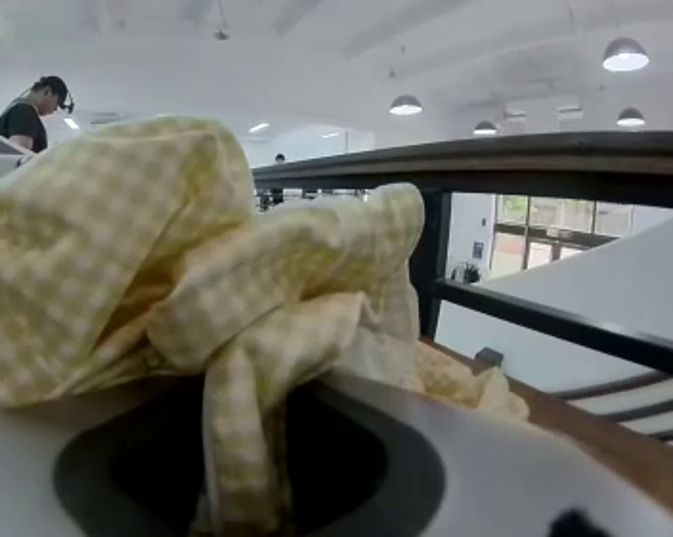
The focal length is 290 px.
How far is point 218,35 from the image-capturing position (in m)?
2.749

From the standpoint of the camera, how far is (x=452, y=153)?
1.421 ft

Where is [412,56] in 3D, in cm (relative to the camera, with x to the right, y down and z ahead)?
(167.8, -396.7, 482.2)

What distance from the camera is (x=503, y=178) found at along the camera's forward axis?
392 mm

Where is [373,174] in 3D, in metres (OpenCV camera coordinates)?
(0.081, -0.188, 0.581)

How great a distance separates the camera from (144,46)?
302.0 centimetres

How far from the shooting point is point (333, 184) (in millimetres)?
694

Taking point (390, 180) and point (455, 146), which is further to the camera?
point (390, 180)

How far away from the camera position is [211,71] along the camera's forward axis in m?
3.853

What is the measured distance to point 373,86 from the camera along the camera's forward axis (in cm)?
568.2

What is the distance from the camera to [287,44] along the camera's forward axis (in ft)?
14.218

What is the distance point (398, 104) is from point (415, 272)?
4682 mm

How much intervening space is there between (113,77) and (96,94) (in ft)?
1.312

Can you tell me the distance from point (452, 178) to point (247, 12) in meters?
5.045

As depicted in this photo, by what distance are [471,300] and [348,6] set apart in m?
4.963

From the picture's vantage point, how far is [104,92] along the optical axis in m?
3.000

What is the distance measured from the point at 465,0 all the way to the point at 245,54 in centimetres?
360.3

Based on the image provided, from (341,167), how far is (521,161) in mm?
377

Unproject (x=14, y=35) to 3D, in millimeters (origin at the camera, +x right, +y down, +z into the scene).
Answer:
(-4496, -3400, 1646)
